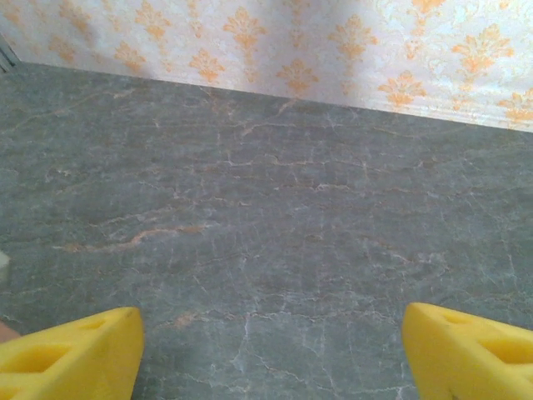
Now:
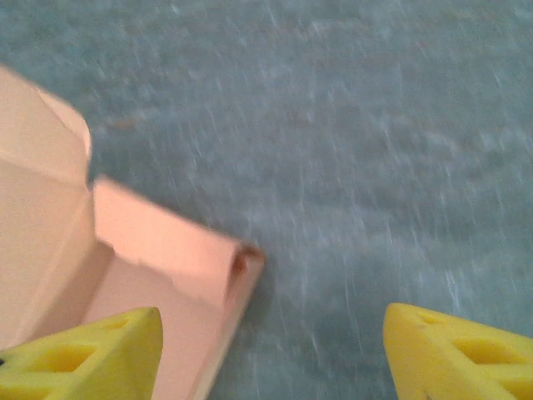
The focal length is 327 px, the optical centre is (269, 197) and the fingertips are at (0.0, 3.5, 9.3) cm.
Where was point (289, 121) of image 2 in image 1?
[308, 238]
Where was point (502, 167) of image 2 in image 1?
[431, 273]
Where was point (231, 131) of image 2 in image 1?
[271, 241]
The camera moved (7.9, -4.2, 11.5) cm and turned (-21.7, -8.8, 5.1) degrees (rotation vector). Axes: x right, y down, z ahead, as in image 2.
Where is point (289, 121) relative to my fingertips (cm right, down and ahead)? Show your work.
In image 1: (308, 238)
Lens distortion: small
Corrected for the turn = (308, 238) rotated by (21.7, 8.8, -5.1) degrees = (361, 105)
Shift in x = 361 - 289 = 72 px
Pixels from centre = 361 - 269 = 92 px
Depth = (focal length × move right - pixels from centre × move ahead) / shift = (327 × 7.9 - 92 × 11.5) / 72 = (2583.3 - 1058) / 72 = 1525.3 / 72 = 21.2 cm
Right of the camera = (x - centre x) × depth / focal length = (289 - 269) × 21.2 / 327 = 1.3 cm
Down from the camera = (y - centre y) × depth / focal length = (121 - 197) × 21.2 / 327 = -4.9 cm
Offset = (right, down, depth) - fingertips = (1.3, -4.9, 21.2) - (0.0, 3.5, 9.3) = (1.3, -8.4, 11.9) cm
Between the fingers? no
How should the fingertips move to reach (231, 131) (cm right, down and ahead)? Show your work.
In image 1: (271, 241)
Lens distortion: small
Corrected for the turn = (271, 241) rotated by (21.7, 8.8, -5.1) degrees = (321, 112)
Shift in x = 321 - 231 = 90 px
Pixels from centre = 321 - 269 = 52 px
Depth = (focal length × move right - pixels from centre × move ahead) / shift = (327 × 7.9 - 52 × 11.5) / 90 = (2583.3 - 598) / 90 = 1985.3 / 90 = 22.1 cm
Right of the camera = (x - centre x) × depth / focal length = (231 - 269) × 22.1 / 327 = -2.6 cm
Down from the camera = (y - centre y) × depth / focal length = (131 - 197) × 22.1 / 327 = -4.5 cm
Offset = (right, down, depth) - fingertips = (-2.6, -4.5, 22.1) - (0.0, 3.5, 9.3) = (-2.6, -8.0, 12.8) cm
Between the fingers? no
